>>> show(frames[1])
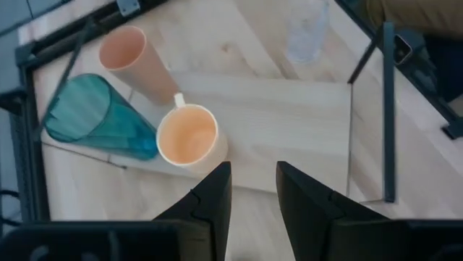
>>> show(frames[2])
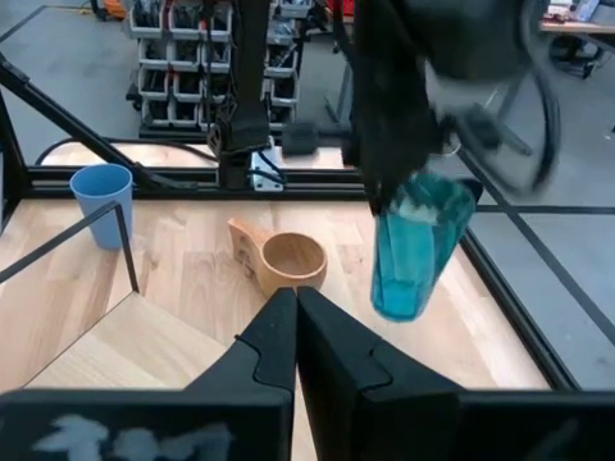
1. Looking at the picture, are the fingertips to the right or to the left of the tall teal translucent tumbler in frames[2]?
left
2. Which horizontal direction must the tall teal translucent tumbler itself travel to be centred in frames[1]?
right
